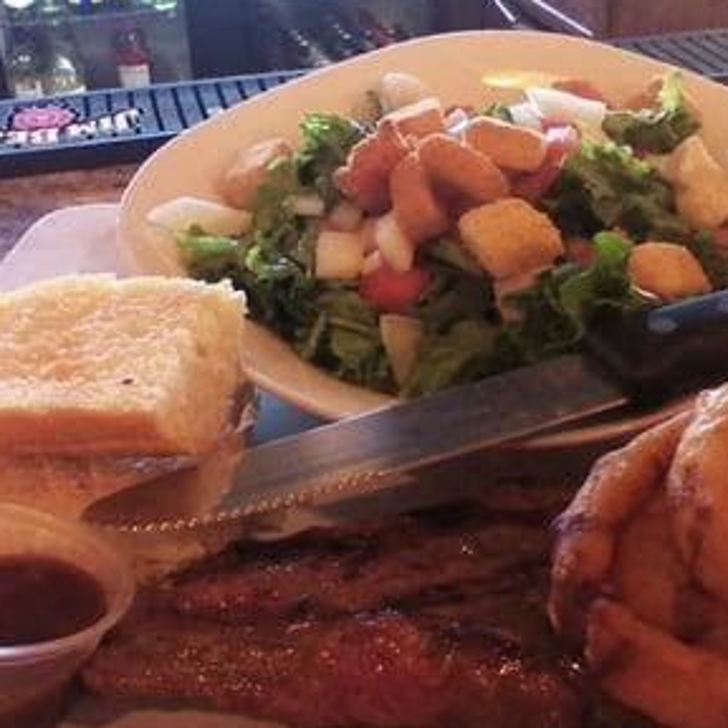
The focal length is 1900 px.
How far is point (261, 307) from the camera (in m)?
0.54
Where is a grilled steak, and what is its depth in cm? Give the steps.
Position in the image: (370, 635)
Edge pixels: (112, 635), (552, 635)
Size in the image = 552 - 112 = 440 px
Real size ≈ 9.6 cm
Depth = focal length × real size / size in the image = 1900 × 9.6 / 440 = 41.5 cm
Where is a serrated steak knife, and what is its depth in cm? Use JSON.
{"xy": [625, 367], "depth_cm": 45.8}
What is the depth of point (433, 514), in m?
0.45
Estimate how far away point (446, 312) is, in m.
0.53
